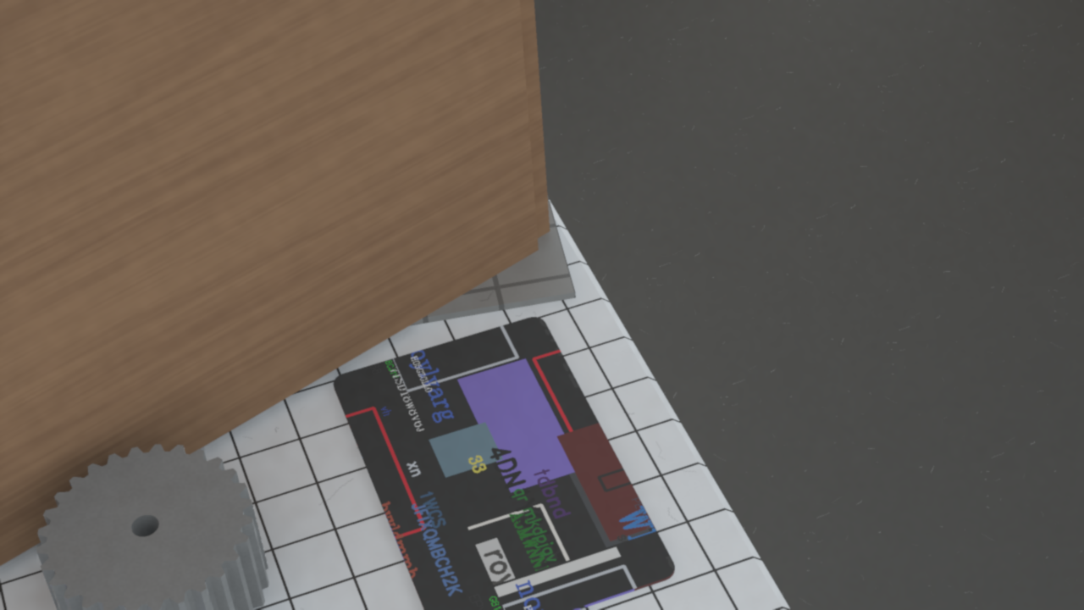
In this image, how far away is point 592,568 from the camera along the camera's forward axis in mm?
419

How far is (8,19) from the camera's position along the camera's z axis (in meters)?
0.35

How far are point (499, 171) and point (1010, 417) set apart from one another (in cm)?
129.3

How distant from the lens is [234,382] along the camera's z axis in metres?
0.44

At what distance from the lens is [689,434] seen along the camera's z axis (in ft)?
5.53

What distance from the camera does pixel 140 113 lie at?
0.38 m

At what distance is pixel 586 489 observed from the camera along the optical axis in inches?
17.12

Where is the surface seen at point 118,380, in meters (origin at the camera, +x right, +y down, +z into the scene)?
(-0.092, 0.016, 0.419)

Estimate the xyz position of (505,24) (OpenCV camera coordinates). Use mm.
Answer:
(-8, -63, 437)

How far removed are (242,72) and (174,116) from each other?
0.02 metres

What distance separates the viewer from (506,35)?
1.440 feet

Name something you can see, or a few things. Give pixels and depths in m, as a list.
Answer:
- card (500, 476): 0.439 m

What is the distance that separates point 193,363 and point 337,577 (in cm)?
5.8

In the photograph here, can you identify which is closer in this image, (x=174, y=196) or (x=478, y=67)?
(x=174, y=196)

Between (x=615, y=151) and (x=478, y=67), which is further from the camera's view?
(x=615, y=151)

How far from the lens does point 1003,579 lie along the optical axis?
1.56 metres

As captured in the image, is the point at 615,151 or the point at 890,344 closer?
the point at 890,344

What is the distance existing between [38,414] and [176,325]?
0.04 m
